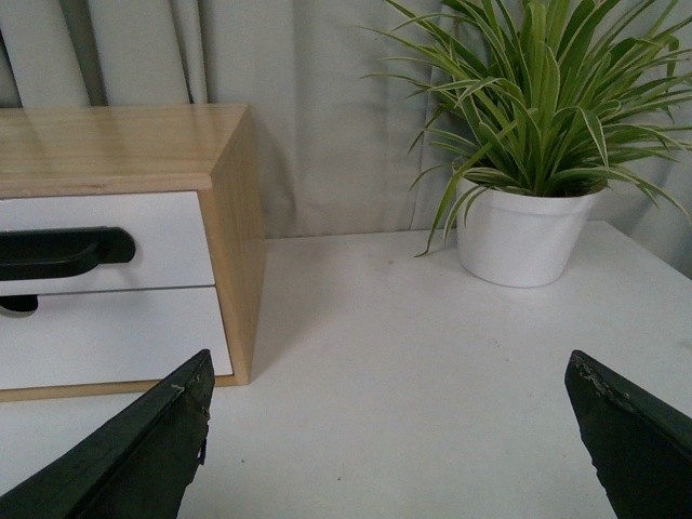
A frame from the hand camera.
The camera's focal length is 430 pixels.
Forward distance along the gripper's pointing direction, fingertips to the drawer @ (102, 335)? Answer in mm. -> Approximately 206mm
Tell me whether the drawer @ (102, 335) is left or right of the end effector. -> Left
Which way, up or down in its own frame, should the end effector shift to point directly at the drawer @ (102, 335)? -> Down
